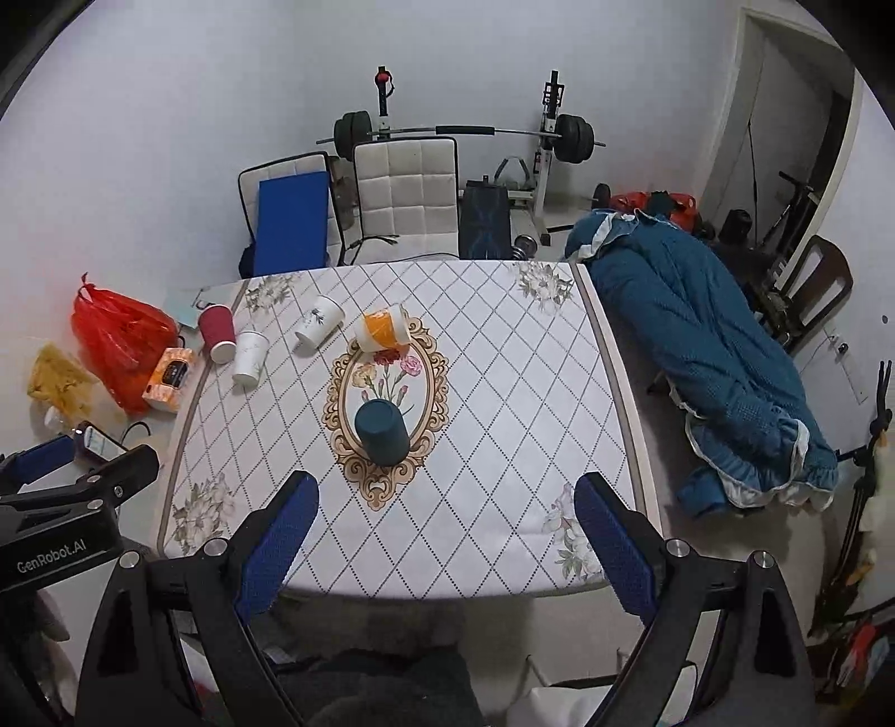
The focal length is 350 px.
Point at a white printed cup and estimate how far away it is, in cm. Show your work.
Location: (319, 326)
Edge pixels: (299, 349), (335, 302)
Apparent size = √((335 − 299)² + (349 − 302)²) = 59 px
True size ≈ 11.5 cm
Distance from the camera = focal length × true size / apparent size = 350 × 11.5 / 59 = 68.2 cm
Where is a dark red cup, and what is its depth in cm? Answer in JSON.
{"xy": [217, 333], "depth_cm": 60.0}
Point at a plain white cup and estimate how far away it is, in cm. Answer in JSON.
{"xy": [250, 357], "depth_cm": 59.5}
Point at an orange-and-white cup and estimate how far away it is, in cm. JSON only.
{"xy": [385, 330], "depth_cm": 58.0}
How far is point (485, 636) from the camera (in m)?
0.90
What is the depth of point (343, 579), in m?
0.41
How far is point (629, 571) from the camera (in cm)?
6.7
